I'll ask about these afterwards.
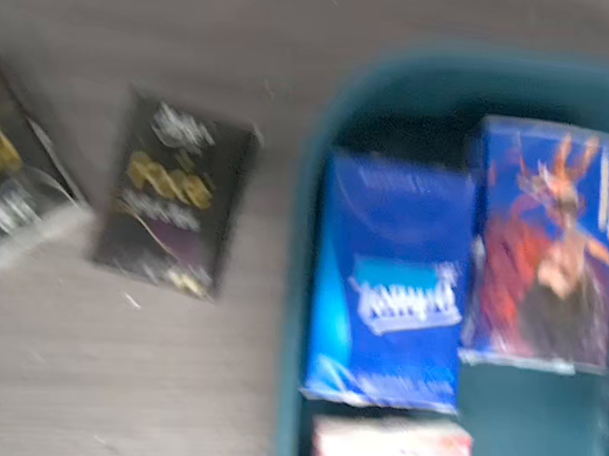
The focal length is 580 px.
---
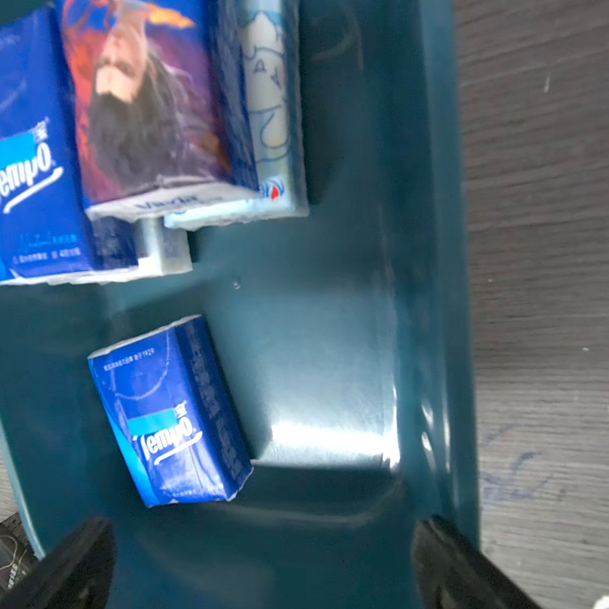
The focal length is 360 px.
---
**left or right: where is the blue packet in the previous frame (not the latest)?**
right

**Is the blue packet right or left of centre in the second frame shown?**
left

